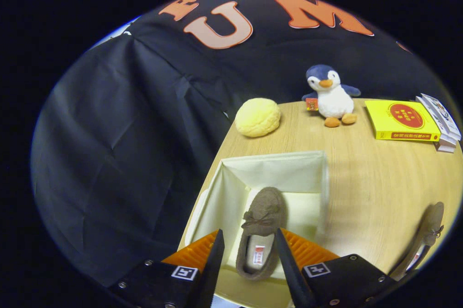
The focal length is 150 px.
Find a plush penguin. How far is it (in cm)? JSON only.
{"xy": [331, 96], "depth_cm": 35.2}
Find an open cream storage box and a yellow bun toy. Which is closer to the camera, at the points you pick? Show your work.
Open cream storage box: at (272, 167), depth ≈ 26.9 cm
Yellow bun toy: at (257, 117), depth ≈ 48.0 cm
Compare the depths: 26.9 < 48.0
Closer to the camera: open cream storage box
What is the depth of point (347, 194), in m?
0.299
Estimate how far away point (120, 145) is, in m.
0.546
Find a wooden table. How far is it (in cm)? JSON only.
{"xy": [377, 183], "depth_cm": 26.6}
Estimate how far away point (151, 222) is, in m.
0.699
